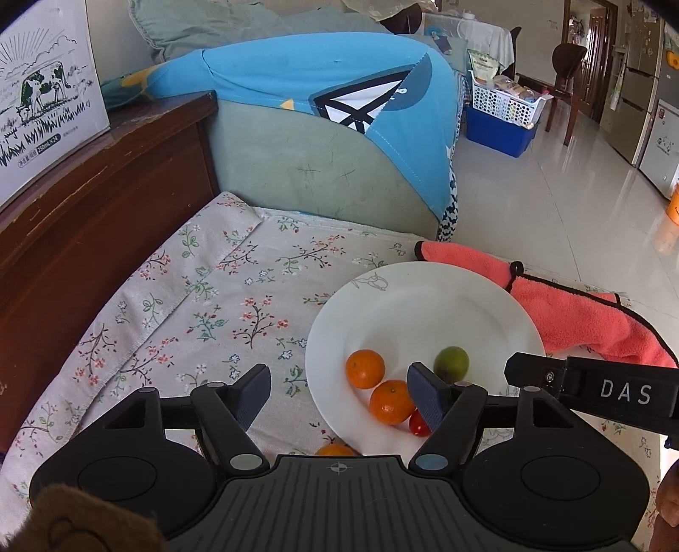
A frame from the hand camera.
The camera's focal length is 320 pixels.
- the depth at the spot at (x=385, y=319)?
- About 28.6 centimeters from the camera.
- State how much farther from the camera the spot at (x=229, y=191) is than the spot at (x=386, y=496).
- 38.5 centimeters farther.
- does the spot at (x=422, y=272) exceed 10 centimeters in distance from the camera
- Yes
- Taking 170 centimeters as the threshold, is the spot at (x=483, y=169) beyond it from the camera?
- No
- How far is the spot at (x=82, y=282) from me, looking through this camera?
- I'd say 23.5 centimeters.
